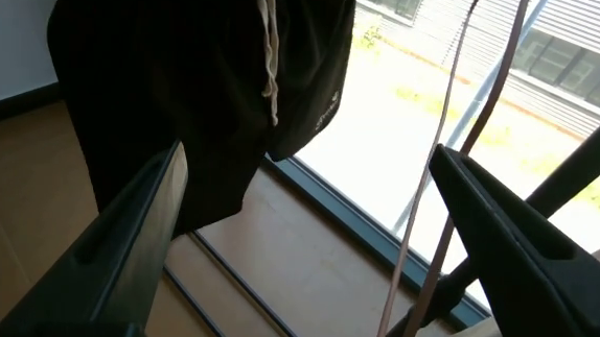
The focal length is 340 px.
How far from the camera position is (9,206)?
4.180 ft

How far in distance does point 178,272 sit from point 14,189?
837mm

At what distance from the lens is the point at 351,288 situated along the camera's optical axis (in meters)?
1.16

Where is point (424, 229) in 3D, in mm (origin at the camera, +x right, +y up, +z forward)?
(448, -218, 1228)

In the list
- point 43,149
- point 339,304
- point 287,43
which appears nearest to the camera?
point 287,43

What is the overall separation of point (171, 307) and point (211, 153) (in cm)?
80.3

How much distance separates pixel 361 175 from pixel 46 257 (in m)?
1.21

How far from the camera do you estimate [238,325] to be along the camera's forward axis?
1047 mm

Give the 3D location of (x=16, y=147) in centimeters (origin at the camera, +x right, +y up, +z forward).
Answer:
(-130.1, 9.7, 147.3)

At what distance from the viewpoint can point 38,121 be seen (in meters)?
1.59

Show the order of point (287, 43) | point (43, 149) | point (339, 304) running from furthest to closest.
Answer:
point (43, 149)
point (339, 304)
point (287, 43)

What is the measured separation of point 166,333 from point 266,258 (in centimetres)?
39.0

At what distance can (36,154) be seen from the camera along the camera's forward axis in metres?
1.45

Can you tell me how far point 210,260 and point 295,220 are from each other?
13.64 inches

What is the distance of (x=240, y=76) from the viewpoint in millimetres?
430

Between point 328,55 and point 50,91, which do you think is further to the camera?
point 50,91

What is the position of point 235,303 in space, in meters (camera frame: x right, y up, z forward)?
(-0.211, -0.443, 1.090)

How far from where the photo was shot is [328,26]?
0.50 meters

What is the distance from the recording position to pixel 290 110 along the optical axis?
528 millimetres

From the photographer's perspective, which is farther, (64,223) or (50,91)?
(50,91)

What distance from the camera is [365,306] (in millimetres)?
1120

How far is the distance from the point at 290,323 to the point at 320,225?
1.252 feet

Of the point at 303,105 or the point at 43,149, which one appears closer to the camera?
the point at 303,105
